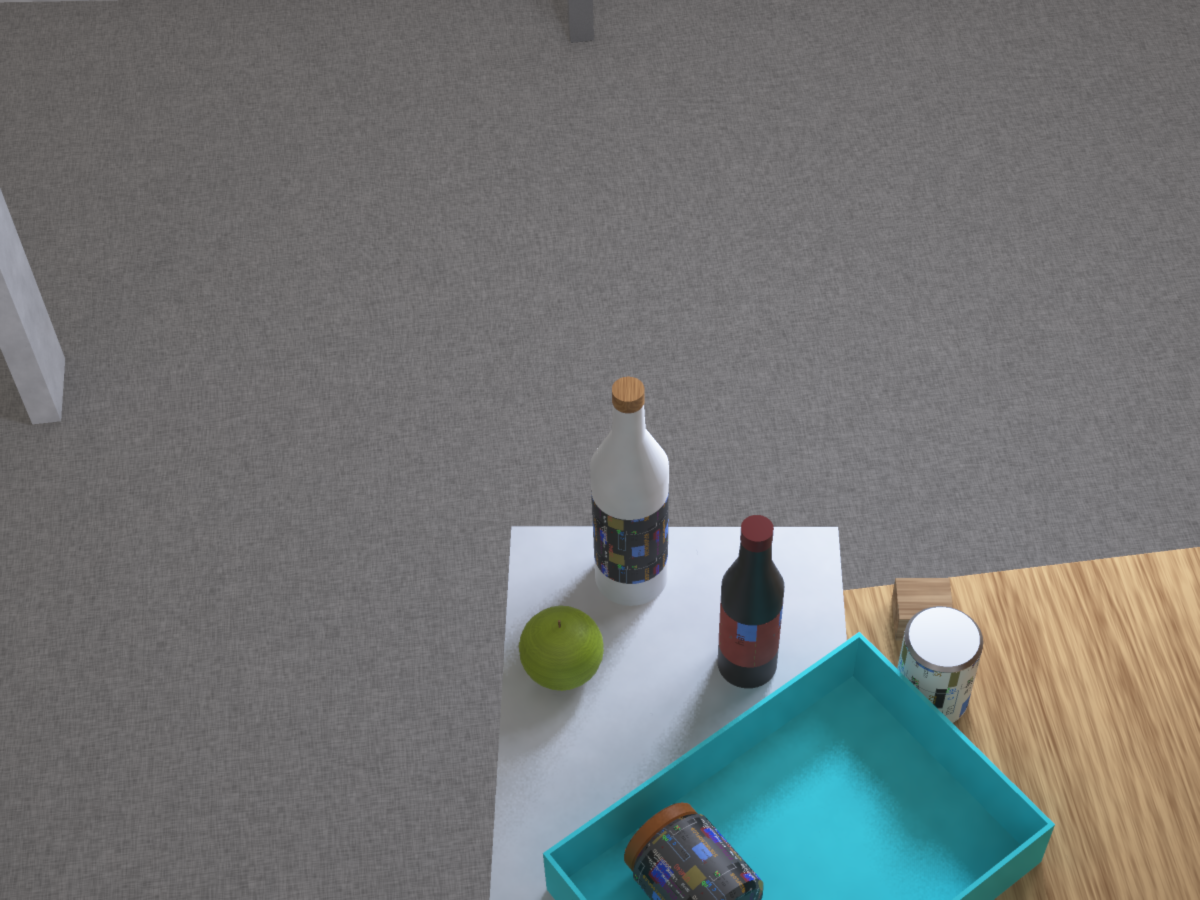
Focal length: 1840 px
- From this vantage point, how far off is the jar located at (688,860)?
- 1.63m.
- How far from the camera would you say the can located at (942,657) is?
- 1.73m.
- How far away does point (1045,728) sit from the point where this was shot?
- 1.80m.
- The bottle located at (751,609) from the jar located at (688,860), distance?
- 0.24m.
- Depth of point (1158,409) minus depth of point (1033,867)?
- 1.46m.
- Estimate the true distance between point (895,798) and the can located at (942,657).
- 0.15m.
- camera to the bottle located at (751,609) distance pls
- 1.73m.
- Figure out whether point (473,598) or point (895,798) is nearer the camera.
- Point (895,798).
